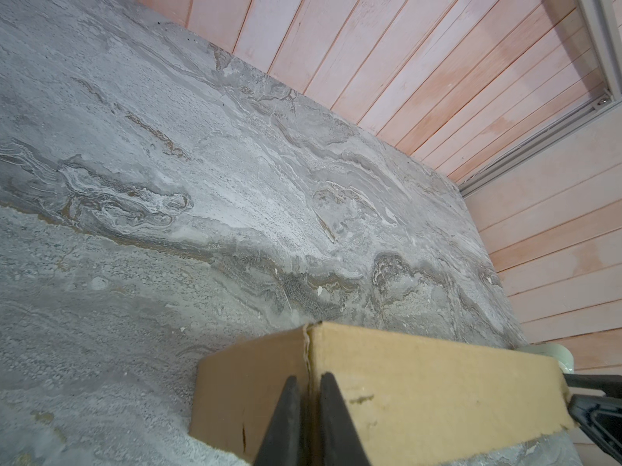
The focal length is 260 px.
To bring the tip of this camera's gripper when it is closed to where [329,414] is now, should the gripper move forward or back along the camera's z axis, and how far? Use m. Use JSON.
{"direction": "back", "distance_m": 0.021}

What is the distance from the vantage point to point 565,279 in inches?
25.47

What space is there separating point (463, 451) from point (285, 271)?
0.22 meters

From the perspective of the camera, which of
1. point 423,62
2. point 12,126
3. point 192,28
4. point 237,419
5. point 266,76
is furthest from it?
point 423,62

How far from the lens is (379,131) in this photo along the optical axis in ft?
2.06

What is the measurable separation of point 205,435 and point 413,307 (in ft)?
1.14

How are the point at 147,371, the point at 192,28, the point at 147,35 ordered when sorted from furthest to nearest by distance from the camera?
the point at 192,28 → the point at 147,35 → the point at 147,371

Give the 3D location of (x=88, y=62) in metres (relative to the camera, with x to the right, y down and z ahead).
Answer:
(-0.234, -0.168, 0.280)

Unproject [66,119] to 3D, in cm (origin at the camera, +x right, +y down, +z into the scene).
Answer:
(-22.4, -9.7, 24.1)

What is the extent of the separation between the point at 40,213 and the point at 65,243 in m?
0.03

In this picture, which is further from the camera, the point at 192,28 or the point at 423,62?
the point at 423,62

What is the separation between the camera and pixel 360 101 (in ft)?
1.83

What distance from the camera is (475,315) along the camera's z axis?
532 mm

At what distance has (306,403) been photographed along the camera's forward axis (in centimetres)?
8.7

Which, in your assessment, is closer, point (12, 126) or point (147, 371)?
point (147, 371)

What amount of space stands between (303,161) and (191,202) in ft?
0.65

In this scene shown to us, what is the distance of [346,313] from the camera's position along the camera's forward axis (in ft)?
1.09

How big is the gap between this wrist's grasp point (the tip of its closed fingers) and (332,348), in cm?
1.9

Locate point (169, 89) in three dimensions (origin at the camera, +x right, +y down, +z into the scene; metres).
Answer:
(-0.175, -0.166, 0.326)

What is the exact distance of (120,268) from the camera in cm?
21.3

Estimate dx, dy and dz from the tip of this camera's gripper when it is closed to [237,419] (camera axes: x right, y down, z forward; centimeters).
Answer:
(-3.6, 3.5, 3.7)

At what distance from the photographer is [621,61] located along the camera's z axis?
0.53 meters

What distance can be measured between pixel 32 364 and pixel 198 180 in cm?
19.2

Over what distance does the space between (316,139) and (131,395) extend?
413 mm

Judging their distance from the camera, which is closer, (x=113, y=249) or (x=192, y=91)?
(x=113, y=249)

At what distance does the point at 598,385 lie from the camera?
9.39 inches

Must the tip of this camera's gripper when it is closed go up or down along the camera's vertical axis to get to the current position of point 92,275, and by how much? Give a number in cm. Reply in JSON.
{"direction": "up", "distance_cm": 2.3}
